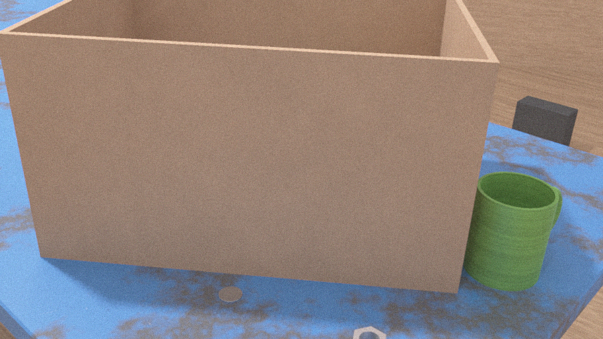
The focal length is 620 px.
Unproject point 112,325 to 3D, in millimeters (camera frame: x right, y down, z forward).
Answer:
(-158, 131, 517)

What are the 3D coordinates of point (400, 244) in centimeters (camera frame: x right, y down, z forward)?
(8.8, 6.7, 55.1)

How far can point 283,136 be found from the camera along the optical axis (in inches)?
20.24

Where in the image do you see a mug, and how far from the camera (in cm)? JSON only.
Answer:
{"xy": [510, 230], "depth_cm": 54.5}

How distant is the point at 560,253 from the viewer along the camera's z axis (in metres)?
0.63

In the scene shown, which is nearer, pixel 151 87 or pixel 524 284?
pixel 151 87

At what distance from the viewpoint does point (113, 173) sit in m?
0.55

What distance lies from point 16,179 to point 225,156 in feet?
1.13

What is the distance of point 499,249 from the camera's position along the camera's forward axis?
0.56 metres

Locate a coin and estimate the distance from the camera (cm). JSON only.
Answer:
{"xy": [230, 294], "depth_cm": 55.4}

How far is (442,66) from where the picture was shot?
18.63 inches

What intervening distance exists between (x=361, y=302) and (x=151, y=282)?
19.3 centimetres

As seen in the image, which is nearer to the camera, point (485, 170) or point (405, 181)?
point (405, 181)

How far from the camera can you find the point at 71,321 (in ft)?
1.71

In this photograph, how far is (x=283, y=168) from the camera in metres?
0.53

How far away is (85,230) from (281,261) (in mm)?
186

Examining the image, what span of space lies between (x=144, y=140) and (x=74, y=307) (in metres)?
0.16

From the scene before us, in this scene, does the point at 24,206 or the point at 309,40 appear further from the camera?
the point at 309,40

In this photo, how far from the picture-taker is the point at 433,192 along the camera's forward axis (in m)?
0.52
